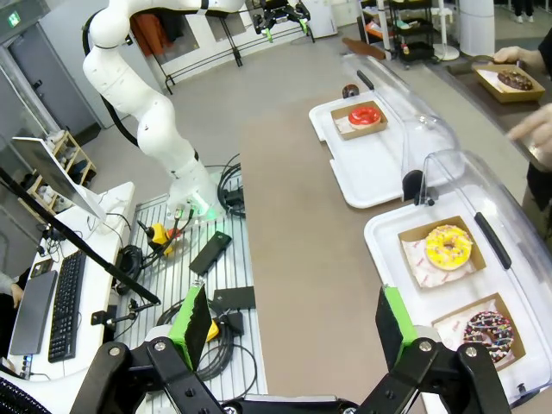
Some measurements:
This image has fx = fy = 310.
Looking through the camera, point column 54, row 250 is about 1.1 meters away.
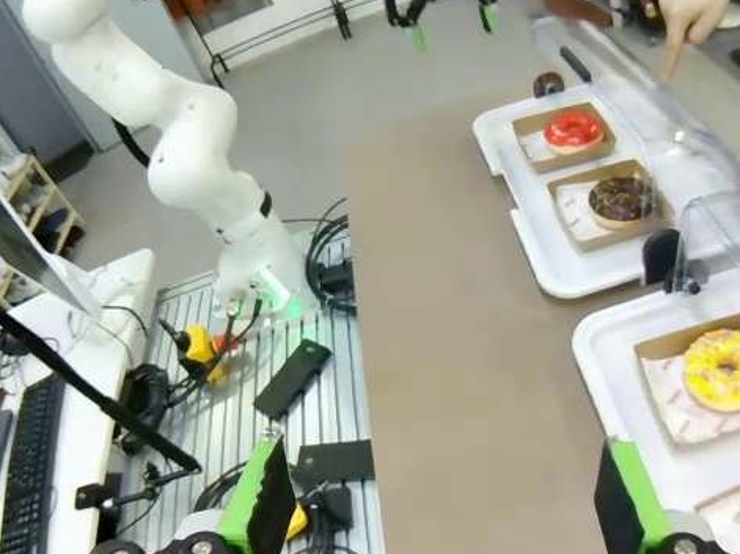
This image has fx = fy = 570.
Looking through the camera, point column 296, row 209 is about 2.6 meters away.
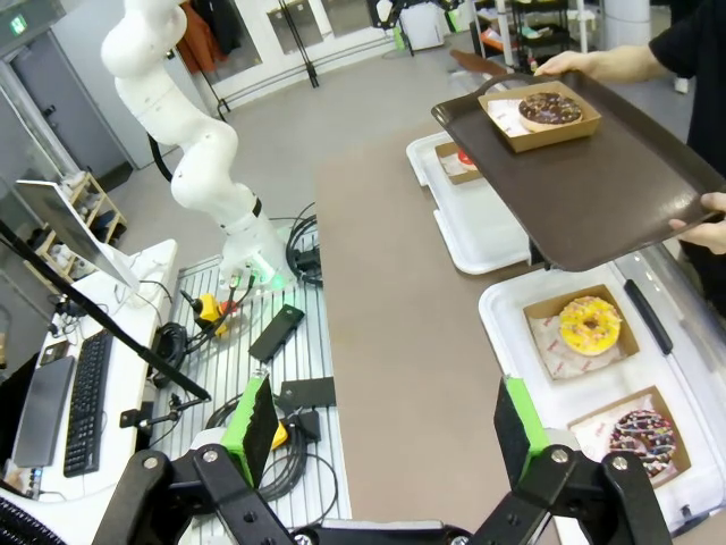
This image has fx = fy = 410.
Looking through the camera, point column 11, row 259 is about 2.1 meters away.
